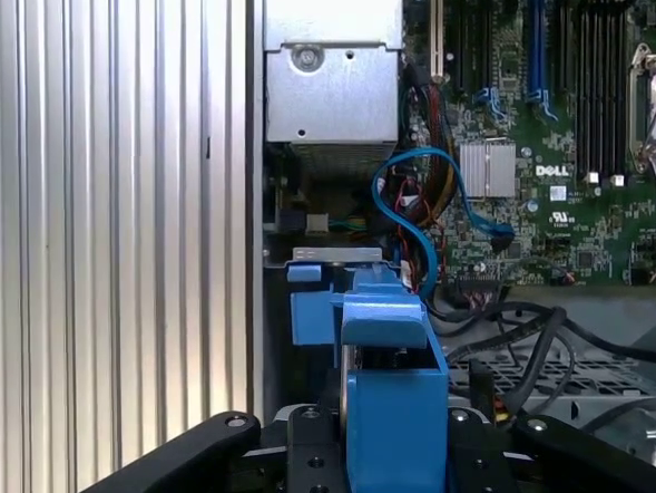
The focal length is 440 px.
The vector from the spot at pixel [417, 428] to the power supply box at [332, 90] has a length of 16 centimeters.
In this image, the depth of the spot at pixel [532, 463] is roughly 10 centimeters.
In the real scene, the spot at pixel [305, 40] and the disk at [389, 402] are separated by 17 centimeters, point to point.
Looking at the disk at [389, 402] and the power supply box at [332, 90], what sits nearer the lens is the disk.
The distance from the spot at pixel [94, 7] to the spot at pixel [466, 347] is 42 centimeters.
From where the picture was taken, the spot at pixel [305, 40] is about 21 centimeters away.
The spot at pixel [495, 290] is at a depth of 35 centimeters.
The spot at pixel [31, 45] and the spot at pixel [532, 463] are 46 centimeters apart.
